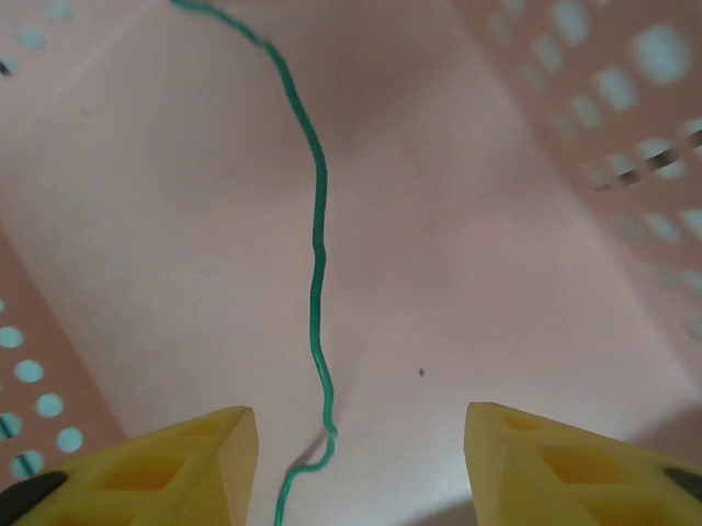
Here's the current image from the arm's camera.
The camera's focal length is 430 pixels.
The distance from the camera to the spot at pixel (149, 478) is 0.072 m.
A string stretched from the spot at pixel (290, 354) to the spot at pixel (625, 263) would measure 0.111 m.
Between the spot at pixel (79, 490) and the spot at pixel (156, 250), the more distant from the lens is the spot at pixel (156, 250).
